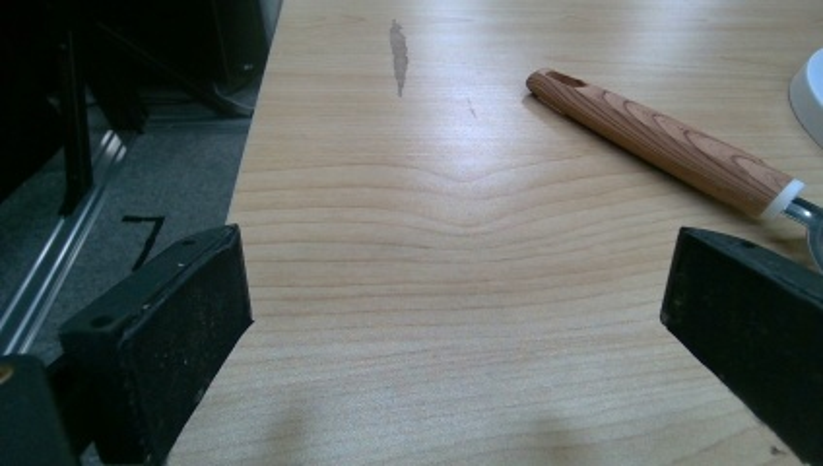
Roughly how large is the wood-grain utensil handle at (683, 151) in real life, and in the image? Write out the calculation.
Real span ≈ 12.0 cm
Endpoints: (532, 76), (787, 203)
Span in pixels = √((787 − 532)² + (203 − 76)²) = 285 px
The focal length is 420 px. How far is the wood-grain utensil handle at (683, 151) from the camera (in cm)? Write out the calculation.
Distance from the camera = focal length × real span ÷ span in pixels = 420 × 12.0 ÷ 285 = 17.7 cm
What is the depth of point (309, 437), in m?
0.108
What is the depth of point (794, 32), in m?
0.292
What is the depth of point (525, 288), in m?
0.141
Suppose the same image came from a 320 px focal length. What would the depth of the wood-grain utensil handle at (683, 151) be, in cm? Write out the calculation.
Distance from the camera = focal length × real span ÷ span in pixels = 320 × 12.0 ÷ 285 = 13.5 cm
